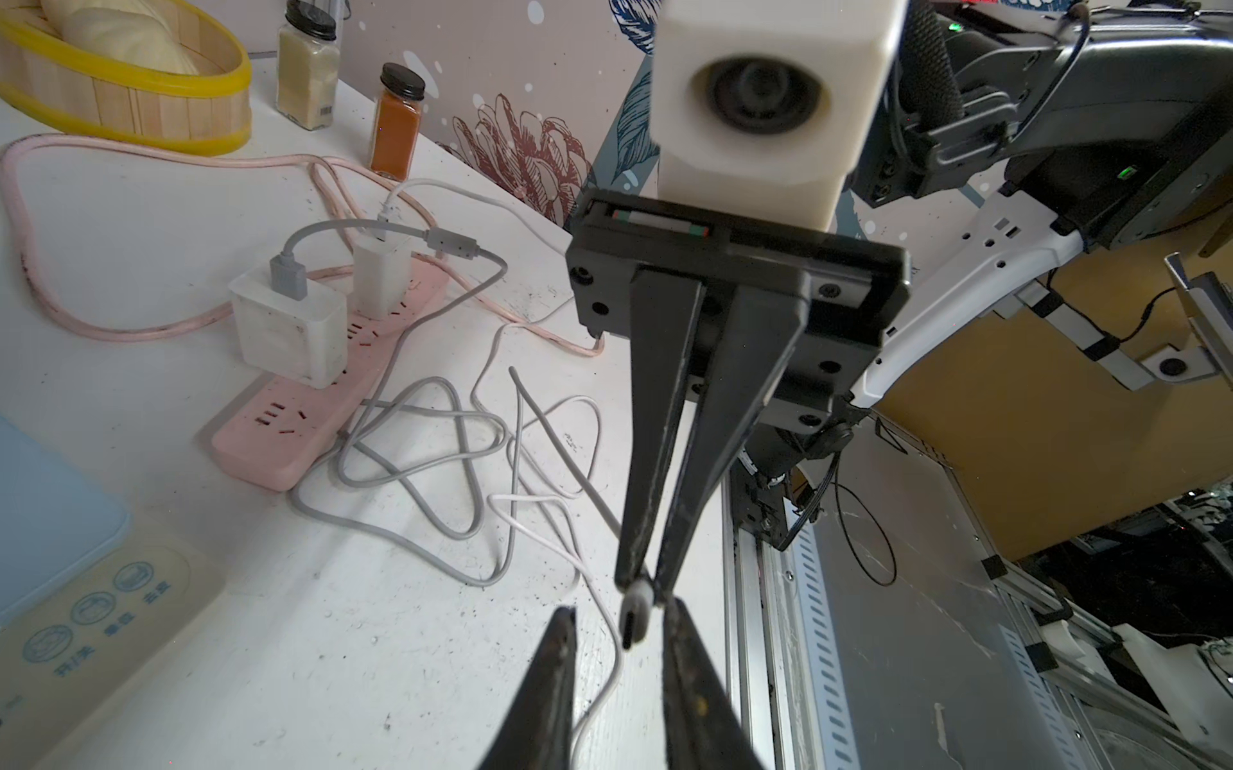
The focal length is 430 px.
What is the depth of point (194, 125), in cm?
37.3
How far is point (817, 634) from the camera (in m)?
0.416
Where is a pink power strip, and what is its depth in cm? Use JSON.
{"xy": [280, 431], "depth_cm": 26.1}
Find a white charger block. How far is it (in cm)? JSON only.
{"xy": [293, 332], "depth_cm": 25.9}
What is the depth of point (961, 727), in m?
0.436
